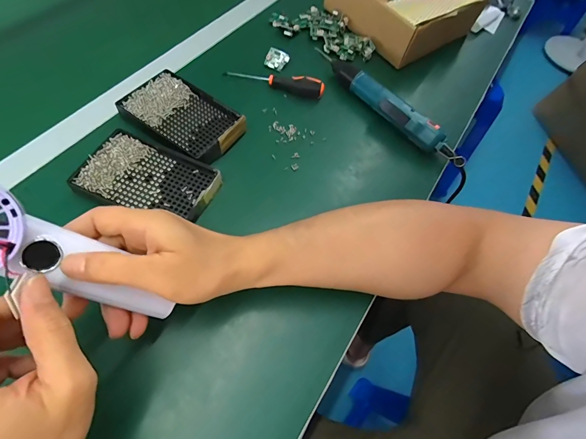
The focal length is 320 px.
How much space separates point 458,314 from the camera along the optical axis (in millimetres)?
442

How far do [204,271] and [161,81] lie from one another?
307 millimetres

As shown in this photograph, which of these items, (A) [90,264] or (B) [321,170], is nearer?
(A) [90,264]

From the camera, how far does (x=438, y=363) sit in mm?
454

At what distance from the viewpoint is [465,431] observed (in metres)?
0.39

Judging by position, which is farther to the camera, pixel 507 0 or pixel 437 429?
pixel 507 0

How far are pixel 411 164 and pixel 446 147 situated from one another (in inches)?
1.95

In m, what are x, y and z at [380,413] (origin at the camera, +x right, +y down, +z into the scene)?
(0.203, 0.452, 0.742)

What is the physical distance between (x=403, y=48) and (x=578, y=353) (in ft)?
1.45

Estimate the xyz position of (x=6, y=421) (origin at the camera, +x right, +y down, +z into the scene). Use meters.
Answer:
(-0.148, 0.104, 0.164)

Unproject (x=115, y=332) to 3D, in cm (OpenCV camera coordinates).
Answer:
(-13.9, 8.9, 25.1)

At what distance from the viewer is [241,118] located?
1.327 feet

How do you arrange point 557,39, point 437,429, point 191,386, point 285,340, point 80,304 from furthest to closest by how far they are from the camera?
1. point 557,39
2. point 437,429
3. point 285,340
4. point 191,386
5. point 80,304

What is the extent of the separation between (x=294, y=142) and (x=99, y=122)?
25.0cm

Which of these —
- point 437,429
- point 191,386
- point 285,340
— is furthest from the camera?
point 437,429

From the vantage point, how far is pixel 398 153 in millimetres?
445

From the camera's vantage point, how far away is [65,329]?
19.6 cm

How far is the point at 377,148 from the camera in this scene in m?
0.45

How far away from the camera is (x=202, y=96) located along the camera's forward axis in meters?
0.42

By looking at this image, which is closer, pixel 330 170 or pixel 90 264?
pixel 90 264

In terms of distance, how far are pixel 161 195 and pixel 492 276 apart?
1.149 feet

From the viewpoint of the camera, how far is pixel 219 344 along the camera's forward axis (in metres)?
0.31
